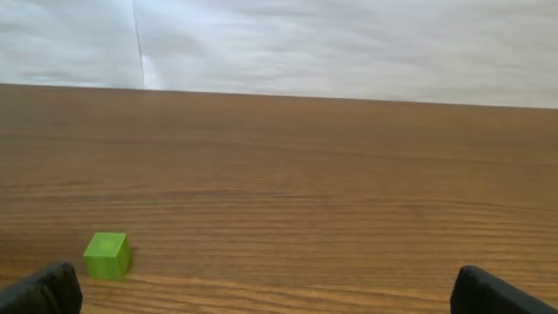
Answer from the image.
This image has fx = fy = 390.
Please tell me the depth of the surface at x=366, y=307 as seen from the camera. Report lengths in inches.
11.6
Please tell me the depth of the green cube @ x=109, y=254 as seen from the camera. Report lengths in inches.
11.4
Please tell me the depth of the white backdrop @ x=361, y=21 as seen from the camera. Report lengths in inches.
23.0
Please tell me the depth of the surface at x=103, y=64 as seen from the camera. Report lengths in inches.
24.7
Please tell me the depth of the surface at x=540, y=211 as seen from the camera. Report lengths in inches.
16.0
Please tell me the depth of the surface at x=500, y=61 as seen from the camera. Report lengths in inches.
24.0
